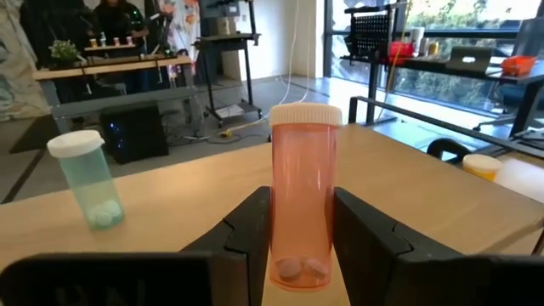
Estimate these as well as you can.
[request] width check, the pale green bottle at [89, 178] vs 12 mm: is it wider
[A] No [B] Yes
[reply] B
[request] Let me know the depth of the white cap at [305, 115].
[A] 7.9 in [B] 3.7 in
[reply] B
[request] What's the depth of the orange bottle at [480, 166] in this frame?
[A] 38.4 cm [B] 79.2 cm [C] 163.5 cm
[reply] A
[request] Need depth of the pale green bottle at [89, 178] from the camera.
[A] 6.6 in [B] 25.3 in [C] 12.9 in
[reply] A
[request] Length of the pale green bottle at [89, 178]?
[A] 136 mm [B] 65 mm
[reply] B
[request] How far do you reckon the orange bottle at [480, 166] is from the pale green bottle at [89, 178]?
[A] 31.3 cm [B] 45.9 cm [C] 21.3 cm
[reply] B
